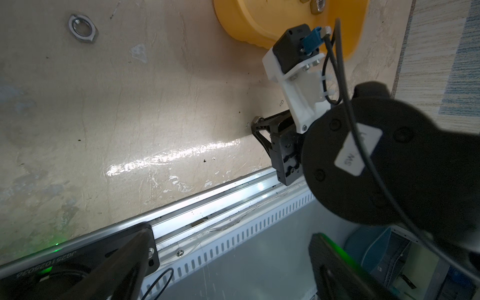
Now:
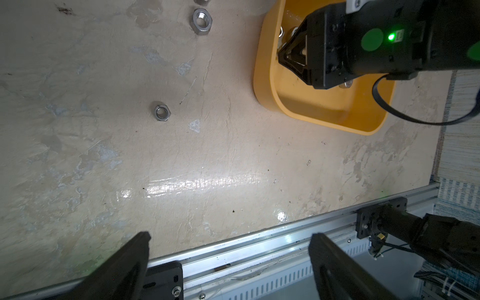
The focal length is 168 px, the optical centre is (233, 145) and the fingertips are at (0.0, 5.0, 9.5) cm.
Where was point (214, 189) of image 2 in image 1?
[178, 137]
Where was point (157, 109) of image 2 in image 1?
[74, 21]
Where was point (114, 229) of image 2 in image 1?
[47, 196]
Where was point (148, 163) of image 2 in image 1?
[79, 106]
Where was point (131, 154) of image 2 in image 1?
[47, 93]
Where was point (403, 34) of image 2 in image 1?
out of view
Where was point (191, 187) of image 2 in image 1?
[147, 135]
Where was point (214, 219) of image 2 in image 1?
[183, 171]
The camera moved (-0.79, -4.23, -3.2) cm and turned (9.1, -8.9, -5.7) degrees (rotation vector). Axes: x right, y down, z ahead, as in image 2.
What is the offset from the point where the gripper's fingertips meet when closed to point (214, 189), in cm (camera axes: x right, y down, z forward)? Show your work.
Match in image 1: (178, 137)
Lens distortion: small, but non-square pixels can throw off triangulation
Depth by eye: about 25.5 cm
Right of the camera: about -2.8 cm
Down from the camera: about 6.2 cm
Offset = (right, down, depth) - fingertips = (-2.8, 6.2, 25.5) - (0.0, 5.0, 9.5) = (-2.8, 1.2, 16.0) cm
Between the fingers? no
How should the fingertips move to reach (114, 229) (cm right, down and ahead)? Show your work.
Match in image 1: (47, 196)
Lens distortion: small
With the camera's turn undone = (47, 196) rotated by (-9.1, 8.9, 5.7) degrees = (85, 201)
Disparity in x = 85 - 114 = -29 px
Pixels from centre = 85 - 233 = -148 px
Depth = (focal length * move right - pixels from centre * move ahead) / disparity = (168 * (-0.79) - (-148) * (-3.2)) / (-29) = (-132.72 - 473.6) / (-29) = -606.32 / (-29) = 20.9 cm
Right of the camera: about -14.8 cm
Down from the camera: about 9.7 cm
Offset = (right, down, depth) - fingertips = (-14.8, 9.7, 20.9) - (0.0, 5.0, 9.5) = (-14.8, 4.7, 11.4) cm
Between the fingers? no
